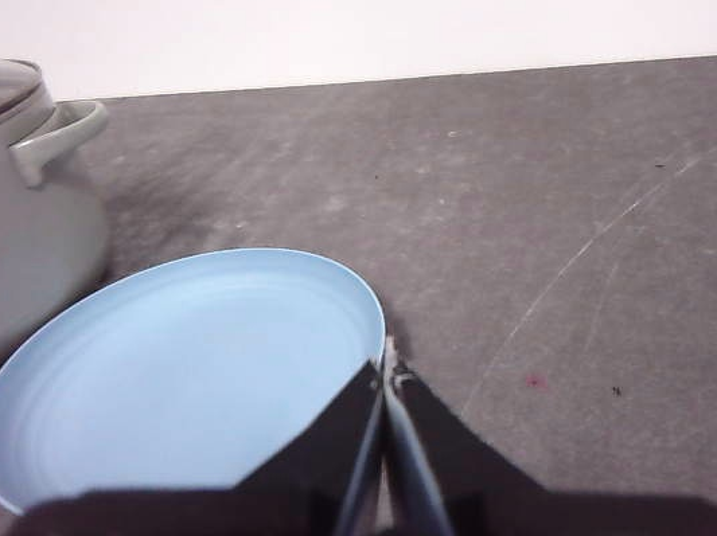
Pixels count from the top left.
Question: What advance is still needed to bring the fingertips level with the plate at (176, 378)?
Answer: Along the tool axis, the plate at (176, 378) sits beyond the tool tip by 6.2 in.

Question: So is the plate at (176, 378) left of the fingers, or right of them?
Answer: Measured against the claw, the plate at (176, 378) lies left.

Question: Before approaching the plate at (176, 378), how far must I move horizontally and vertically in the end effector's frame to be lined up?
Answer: In gripper coordinates, pointing the fingers straight at the plate at (176, 378) calls for a shift of 4.3 in to the left and 4.0 in down.

